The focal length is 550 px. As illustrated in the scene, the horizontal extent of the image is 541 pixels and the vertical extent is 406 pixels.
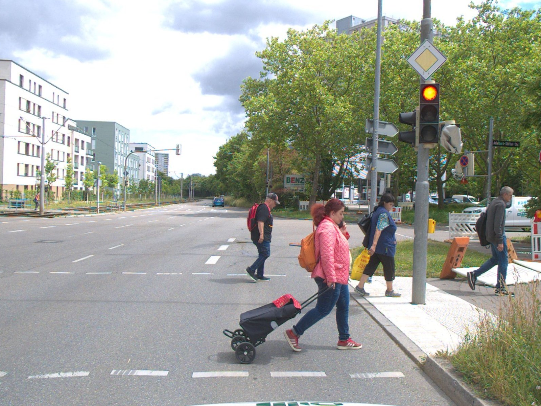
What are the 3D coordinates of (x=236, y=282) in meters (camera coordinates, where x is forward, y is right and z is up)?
(9.96, -0.61, -1.38)

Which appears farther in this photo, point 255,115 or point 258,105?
point 255,115

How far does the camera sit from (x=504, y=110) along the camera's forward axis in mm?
34624

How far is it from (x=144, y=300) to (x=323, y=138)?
35.0 metres

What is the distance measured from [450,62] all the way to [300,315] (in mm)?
4262

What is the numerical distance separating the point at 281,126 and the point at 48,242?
26.9 metres

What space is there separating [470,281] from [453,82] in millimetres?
29888

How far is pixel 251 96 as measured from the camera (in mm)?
43234

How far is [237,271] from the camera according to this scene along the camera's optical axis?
11441mm

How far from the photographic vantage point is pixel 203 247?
16274 millimetres

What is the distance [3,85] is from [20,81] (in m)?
4.42

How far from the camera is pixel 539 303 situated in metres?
4.41

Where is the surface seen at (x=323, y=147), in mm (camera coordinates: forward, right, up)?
(46646, 4517, 4518)

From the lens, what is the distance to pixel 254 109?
40884mm

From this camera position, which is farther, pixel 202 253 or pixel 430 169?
pixel 430 169

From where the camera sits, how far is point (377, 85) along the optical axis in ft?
45.8

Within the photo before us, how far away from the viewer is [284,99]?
42892 millimetres

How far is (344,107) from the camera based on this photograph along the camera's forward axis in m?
39.6

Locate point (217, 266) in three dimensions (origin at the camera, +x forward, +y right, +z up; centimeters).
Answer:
(1200, -116, -132)

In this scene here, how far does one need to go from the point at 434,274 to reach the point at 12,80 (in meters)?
73.1

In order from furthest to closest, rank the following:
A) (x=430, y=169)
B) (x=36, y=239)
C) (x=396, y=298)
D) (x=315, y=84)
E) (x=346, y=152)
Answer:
(x=430, y=169), (x=346, y=152), (x=315, y=84), (x=36, y=239), (x=396, y=298)

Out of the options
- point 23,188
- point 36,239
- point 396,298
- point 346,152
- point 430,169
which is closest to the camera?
point 396,298

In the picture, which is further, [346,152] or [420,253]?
[346,152]
